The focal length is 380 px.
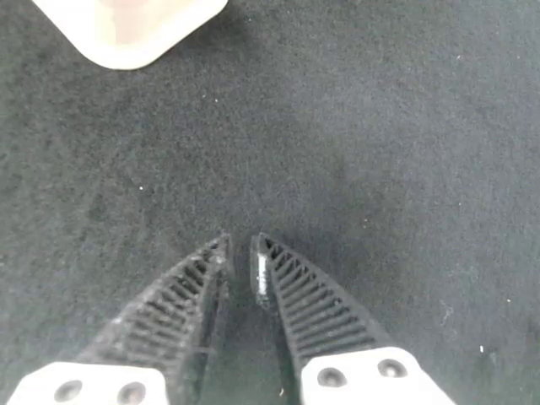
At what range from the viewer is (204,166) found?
153 millimetres

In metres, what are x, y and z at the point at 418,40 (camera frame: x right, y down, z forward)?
(0.081, -0.083, 0.204)

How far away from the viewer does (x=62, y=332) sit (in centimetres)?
12.8

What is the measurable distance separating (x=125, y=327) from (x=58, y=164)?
74 mm

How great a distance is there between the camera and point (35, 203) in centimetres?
13.1

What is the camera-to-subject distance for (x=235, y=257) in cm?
15.0

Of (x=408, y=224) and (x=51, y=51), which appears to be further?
(x=408, y=224)

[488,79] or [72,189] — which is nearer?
[72,189]

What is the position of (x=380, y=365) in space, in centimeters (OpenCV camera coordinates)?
(2.4, 3.6, 8.1)

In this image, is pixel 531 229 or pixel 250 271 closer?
pixel 250 271

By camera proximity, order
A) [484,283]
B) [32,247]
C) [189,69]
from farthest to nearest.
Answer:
1. [484,283]
2. [189,69]
3. [32,247]

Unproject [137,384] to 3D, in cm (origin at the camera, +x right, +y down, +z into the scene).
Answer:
(-2.5, 3.6, 7.4)

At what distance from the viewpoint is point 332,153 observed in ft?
0.574

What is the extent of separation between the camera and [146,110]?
0.149 m

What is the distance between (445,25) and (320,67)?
3.45 inches

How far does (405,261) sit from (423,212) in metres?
0.027

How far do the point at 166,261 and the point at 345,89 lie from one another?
11.3 cm

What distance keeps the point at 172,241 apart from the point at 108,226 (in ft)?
0.076

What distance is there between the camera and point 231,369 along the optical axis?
0.145m

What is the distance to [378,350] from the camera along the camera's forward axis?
0.083 m

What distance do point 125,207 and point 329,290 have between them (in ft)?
0.264

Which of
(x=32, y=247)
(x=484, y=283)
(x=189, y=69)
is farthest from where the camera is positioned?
(x=484, y=283)

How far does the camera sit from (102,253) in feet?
0.445
